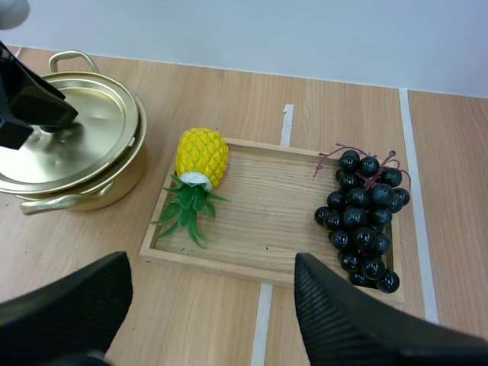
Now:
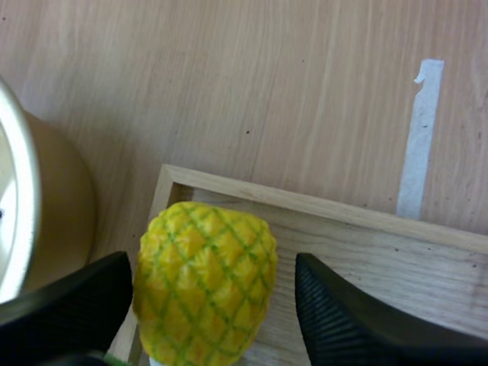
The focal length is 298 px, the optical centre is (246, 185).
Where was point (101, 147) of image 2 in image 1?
[149, 135]
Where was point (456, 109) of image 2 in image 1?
[299, 119]
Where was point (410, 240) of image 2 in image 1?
[283, 159]
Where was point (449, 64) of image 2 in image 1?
[295, 106]
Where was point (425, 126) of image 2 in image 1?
[288, 125]
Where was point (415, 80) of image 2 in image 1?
[283, 110]
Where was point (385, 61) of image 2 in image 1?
[272, 104]
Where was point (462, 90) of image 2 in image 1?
[301, 114]
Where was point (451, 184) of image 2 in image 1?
[299, 144]
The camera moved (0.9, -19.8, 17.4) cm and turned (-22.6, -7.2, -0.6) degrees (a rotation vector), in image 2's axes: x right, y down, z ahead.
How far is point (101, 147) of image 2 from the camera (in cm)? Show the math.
In image 1: (149, 135)
Lens distortion: small
Without the rotation = (149, 135) rotated by (22.6, 7.2, 0.6) degrees = (179, 1)
Disparity in y = 1 − 147 = -146 px
Pixels from centre = 1 − 185 = -184 px
Depth = (focal length × move down − pixels from centre × move ahead) ÷ disparity = (298 × (-19.8) − (-184) × 17.4) ÷ (-146) = (-5900.4 − (-3201.6)) ÷ (-146) = -2698.8 ÷ (-146) = 18.5 cm
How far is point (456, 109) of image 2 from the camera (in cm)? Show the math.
In image 1: (299, 119)
Lens distortion: small
Without the rotation = (299, 119) rotated by (22.6, 7.2, 0.6) degrees = (356, -29)
Disparity in y = -29 − 109 = -138 px
Pixels from centre = -29 − 185 = -214 px
Depth = (focal length × move down − pixels from centre × move ahead) ÷ disparity = (298 × (-19.8) − (-214) × 17.4) ÷ (-138) = (-5900.4 − (-3723.6)) ÷ (-138) = -2176.8 ÷ (-138) = 15.8 cm
